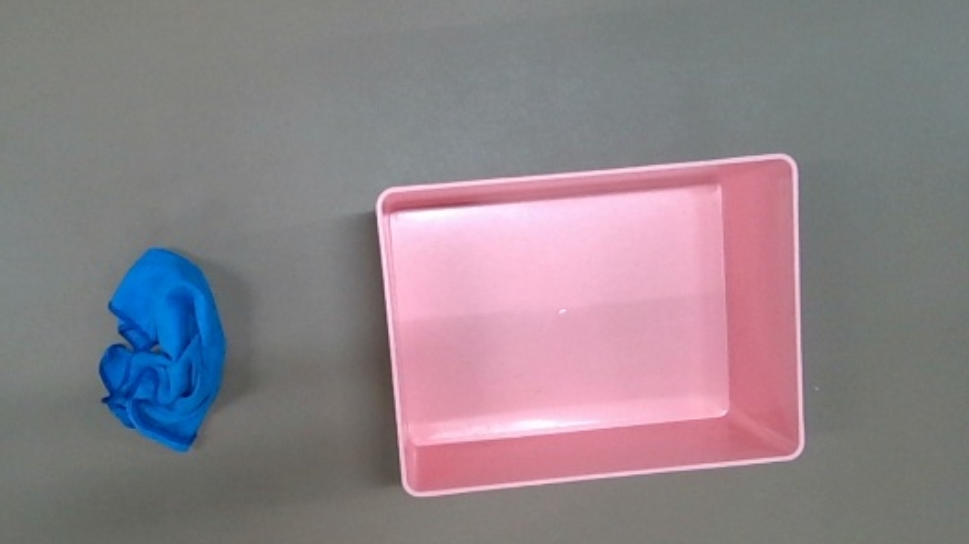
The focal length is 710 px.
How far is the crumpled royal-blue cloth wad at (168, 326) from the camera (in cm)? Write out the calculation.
Physical span ≈ 16.0 cm
Edges: (151, 438), (179, 255)
Span in pixels = √((179 - 151)² + (438 - 255)²) = 185 px
Depth = focal length × physical span / span in pixels = 710 × 16.0 / 185 = 61.4 cm
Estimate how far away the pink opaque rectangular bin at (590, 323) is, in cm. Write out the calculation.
Physical span ≈ 33.5 cm
Edges: (389, 344), (799, 309)
Span in pixels = √((799 - 389)² + (344 - 309)²) = 411 px
Depth = focal length × physical span / span in pixels = 710 × 33.5 / 411 = 57.9 cm
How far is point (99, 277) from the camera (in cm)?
63.2
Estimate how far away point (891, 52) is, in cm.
61.2
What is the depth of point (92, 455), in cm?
65.1
